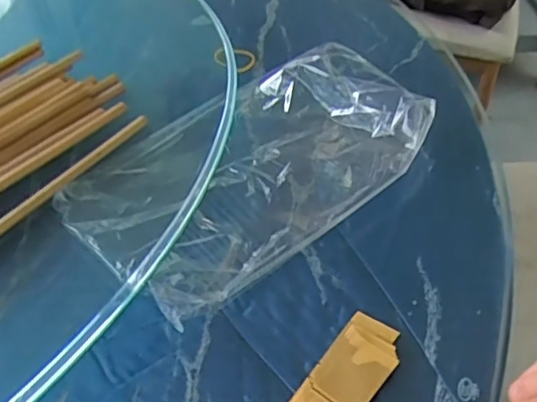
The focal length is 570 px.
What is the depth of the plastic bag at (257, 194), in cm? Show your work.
Edges: (111, 271), (402, 86)
Real size ≈ 27.8 cm
Size in pixels = √((402 - 111)² + (271 - 86)²) = 345 px
Depth = focal length · real size / size in pixels = 570 · 27.8 / 345 = 45.9 cm
